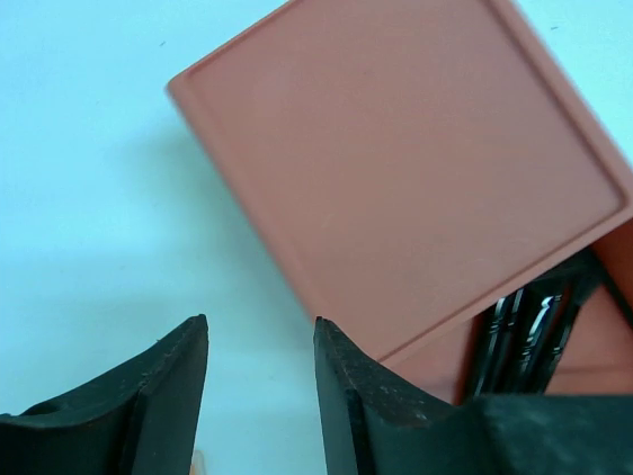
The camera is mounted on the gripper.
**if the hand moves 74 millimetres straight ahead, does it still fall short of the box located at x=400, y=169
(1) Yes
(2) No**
(1) Yes

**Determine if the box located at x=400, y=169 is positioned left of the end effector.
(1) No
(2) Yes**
(1) No

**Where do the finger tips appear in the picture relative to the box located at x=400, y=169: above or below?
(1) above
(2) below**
(2) below

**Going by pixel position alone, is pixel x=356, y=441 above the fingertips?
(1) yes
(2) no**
(2) no

